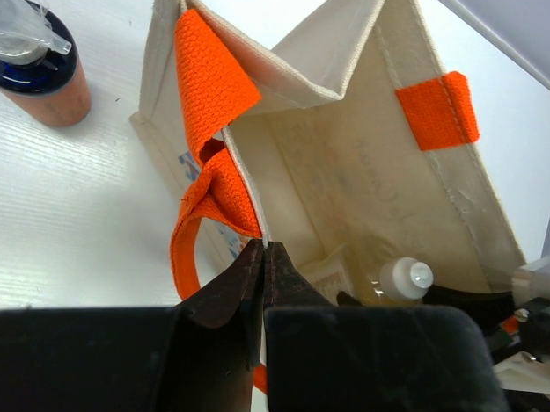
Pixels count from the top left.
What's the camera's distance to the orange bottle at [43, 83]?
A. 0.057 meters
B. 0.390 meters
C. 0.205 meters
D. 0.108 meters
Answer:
C
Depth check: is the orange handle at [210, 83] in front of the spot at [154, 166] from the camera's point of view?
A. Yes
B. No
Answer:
A
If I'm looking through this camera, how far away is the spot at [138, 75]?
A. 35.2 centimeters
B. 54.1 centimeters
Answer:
A
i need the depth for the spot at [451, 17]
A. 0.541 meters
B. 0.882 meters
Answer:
A
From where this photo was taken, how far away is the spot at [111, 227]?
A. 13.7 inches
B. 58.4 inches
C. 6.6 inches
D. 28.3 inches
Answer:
A
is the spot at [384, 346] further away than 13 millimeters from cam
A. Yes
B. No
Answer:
A
